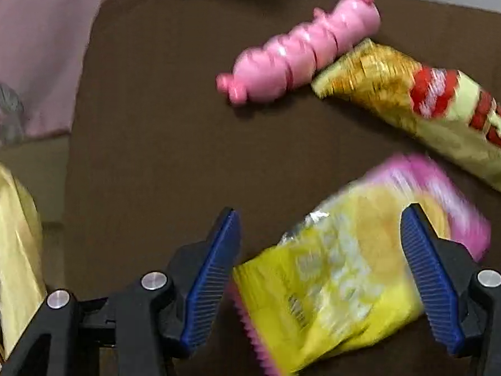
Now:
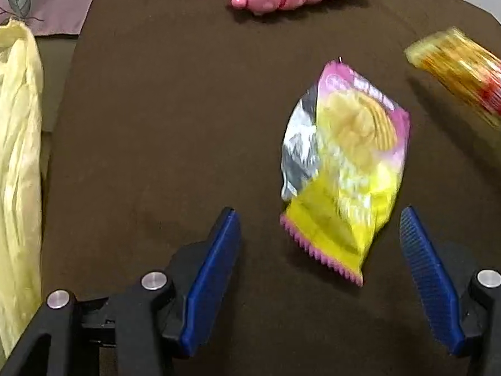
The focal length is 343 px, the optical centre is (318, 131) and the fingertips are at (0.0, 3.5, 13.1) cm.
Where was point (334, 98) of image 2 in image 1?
[368, 195]
